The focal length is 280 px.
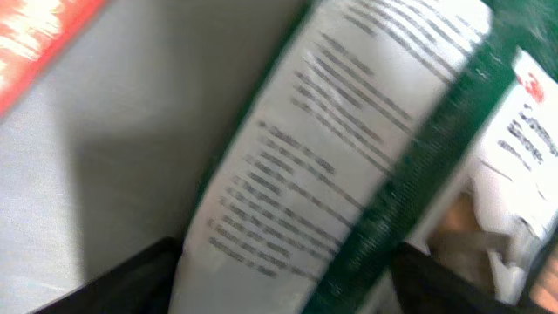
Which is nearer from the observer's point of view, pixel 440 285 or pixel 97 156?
pixel 440 285

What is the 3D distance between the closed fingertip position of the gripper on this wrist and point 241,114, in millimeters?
50

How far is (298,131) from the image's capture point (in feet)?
0.25

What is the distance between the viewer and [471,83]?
0.08 metres

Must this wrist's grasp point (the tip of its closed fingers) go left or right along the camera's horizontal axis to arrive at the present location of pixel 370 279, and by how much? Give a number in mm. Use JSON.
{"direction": "right", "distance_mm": 29}

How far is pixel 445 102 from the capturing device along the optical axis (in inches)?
3.22

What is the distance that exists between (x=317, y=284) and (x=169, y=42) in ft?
0.29

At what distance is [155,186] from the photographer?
92 millimetres

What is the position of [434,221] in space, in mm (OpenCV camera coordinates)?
(47, 20, 87)

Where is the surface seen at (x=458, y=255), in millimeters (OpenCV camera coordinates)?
(58, 32, 92)

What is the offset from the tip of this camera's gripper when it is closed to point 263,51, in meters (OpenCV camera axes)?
(-0.005, -0.070, 0.001)

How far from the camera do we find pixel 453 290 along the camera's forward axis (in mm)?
63

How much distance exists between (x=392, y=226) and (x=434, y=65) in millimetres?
47

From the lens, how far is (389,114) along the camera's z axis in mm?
80

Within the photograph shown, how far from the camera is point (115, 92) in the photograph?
0.09 m

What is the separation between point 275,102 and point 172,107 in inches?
1.42

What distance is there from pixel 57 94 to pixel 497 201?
0.14 metres

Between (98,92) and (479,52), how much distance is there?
0.373 feet

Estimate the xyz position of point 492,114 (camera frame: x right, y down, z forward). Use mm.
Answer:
(64, -13, 85)

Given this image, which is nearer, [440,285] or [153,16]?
[440,285]

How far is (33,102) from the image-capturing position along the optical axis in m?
0.08

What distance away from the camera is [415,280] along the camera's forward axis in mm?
76
